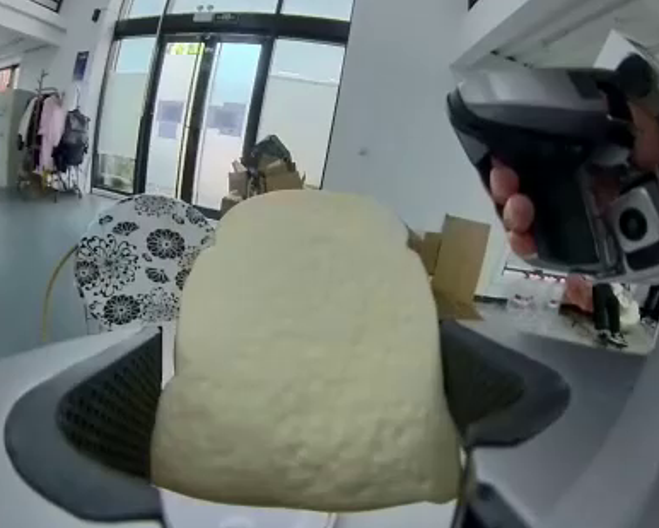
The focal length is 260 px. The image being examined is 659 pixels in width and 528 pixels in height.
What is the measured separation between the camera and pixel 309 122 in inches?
103.87

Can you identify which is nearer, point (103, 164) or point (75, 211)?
point (75, 211)

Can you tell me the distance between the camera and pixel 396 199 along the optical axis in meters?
2.68

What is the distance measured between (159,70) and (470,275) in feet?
15.14

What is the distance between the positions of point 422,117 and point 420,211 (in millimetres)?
1007

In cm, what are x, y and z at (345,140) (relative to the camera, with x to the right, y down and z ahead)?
(19.3, -126.2, 246.7)

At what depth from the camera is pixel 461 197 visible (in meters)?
2.67

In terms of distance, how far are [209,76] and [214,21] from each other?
746 mm

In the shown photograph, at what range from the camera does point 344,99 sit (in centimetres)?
231.3

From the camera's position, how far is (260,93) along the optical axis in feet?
8.14

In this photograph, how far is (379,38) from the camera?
2.05 metres

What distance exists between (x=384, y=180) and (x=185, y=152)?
2.46 meters

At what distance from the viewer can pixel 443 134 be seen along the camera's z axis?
7.943 ft

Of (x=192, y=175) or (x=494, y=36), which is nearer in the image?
(x=494, y=36)

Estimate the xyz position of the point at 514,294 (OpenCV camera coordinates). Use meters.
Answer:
(2.229, 0.456, 2.893)

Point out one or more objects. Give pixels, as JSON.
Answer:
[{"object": "bread", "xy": [299, 357]}]

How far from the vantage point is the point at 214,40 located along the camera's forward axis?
219.4 centimetres

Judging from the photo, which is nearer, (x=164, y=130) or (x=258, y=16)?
(x=258, y=16)
